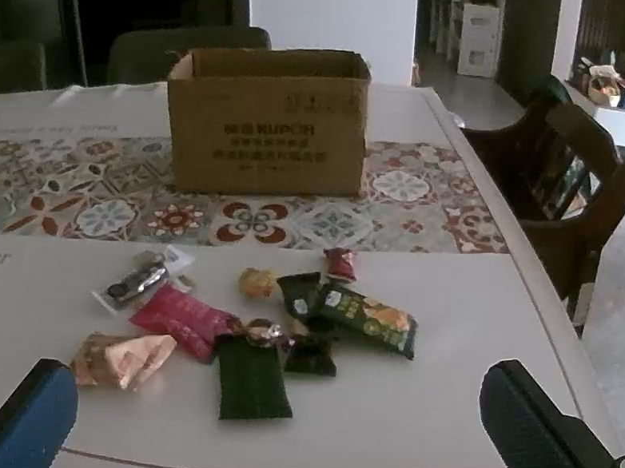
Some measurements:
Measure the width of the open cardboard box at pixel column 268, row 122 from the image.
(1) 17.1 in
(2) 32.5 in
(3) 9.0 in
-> (3) 9.0 in
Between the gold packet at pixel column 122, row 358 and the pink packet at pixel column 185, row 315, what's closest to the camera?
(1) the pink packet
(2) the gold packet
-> (2) the gold packet
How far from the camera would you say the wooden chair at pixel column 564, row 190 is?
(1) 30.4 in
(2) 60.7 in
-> (1) 30.4 in
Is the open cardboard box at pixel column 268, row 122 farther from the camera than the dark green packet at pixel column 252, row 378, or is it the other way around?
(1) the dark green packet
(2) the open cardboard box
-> (2) the open cardboard box
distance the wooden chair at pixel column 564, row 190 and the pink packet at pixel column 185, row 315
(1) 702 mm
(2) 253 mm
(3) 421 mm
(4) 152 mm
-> (1) 702 mm
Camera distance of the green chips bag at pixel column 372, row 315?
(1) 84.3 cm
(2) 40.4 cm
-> (2) 40.4 cm
